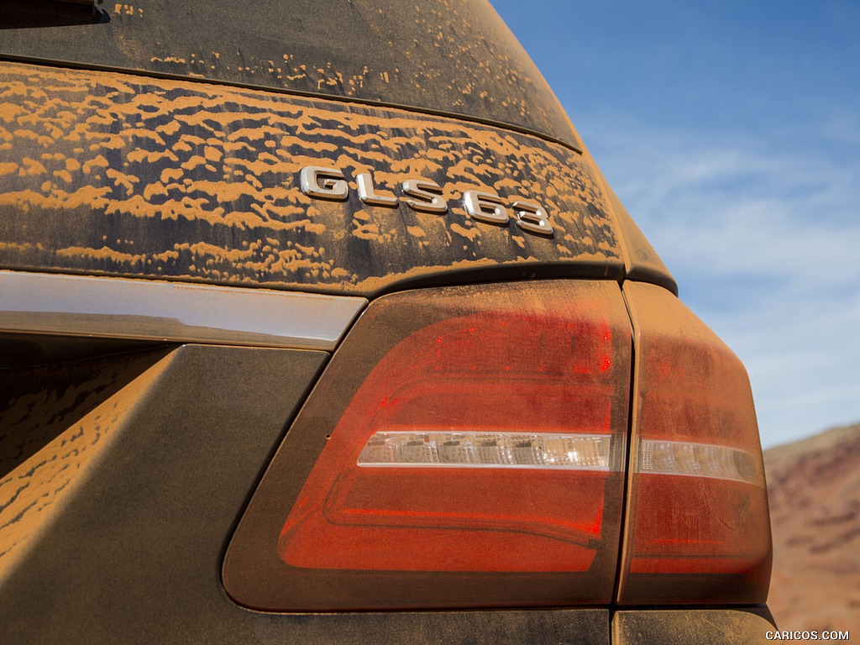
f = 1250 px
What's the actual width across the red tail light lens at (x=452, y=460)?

About 22.7 cm.

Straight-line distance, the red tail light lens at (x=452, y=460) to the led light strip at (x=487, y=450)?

About 2.6 cm.

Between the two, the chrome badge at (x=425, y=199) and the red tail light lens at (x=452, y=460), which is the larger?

The red tail light lens.

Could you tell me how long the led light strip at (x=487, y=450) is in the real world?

About 16.7 cm.

